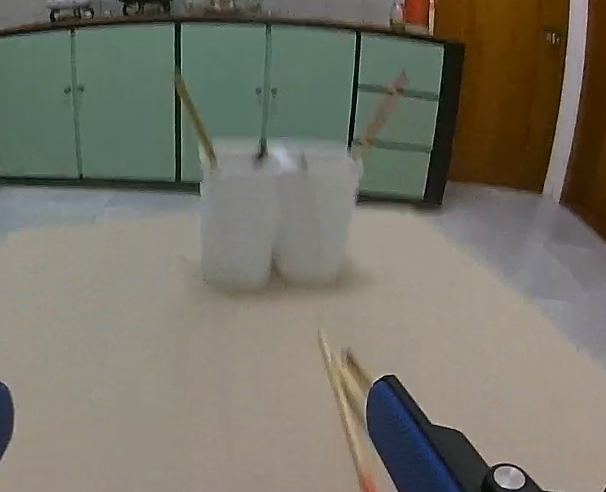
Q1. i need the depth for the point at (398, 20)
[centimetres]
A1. Around 187.5 centimetres

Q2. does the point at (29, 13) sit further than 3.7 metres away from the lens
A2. No

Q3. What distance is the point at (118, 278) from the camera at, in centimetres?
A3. Around 43.8 centimetres

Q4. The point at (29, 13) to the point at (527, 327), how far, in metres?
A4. Around 2.715 metres

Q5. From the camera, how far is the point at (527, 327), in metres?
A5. Around 0.451 metres

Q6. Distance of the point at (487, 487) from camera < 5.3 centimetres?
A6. No

